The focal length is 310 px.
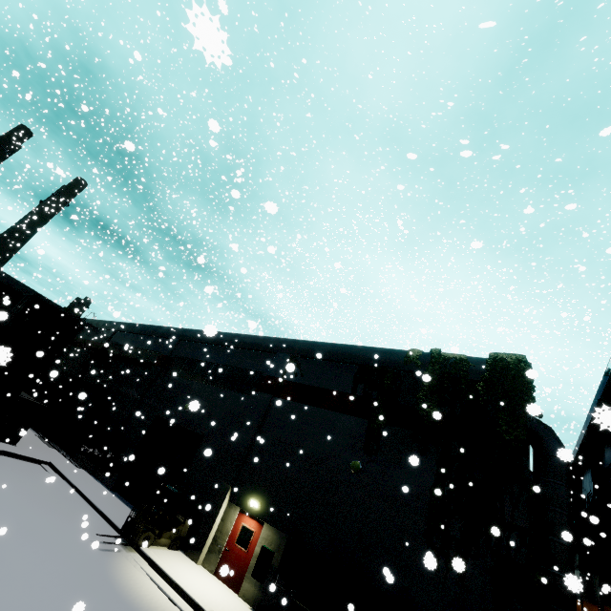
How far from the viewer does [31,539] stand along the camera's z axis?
966 centimetres

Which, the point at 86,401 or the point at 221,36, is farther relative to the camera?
the point at 86,401

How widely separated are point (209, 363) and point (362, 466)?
12.5m

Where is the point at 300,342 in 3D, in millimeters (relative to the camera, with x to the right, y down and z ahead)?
(-301, 2107, 17516)

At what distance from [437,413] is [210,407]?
15.1 m

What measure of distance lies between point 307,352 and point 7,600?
12.7m

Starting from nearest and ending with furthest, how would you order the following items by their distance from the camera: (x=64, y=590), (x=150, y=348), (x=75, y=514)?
(x=64, y=590), (x=75, y=514), (x=150, y=348)

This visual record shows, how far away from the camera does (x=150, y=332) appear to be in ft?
87.0

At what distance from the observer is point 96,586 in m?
8.77

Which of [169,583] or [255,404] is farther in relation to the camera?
[255,404]

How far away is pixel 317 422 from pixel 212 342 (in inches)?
415

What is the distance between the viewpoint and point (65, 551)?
9859 millimetres

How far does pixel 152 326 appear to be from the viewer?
27094mm

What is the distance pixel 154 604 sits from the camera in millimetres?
9117

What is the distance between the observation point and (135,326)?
28578 millimetres

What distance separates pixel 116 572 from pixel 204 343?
1349 cm

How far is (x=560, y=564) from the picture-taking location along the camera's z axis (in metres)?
8.98

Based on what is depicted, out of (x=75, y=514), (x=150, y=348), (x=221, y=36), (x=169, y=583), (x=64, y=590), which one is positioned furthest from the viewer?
(x=150, y=348)

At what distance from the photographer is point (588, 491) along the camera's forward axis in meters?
27.0

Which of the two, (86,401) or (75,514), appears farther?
(86,401)

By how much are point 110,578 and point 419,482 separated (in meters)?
10.5

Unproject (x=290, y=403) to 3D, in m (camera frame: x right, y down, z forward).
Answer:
(-0.75, 4.98, 15.55)

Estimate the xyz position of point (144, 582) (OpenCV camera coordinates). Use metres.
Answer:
(-5.31, 9.16, 10.09)
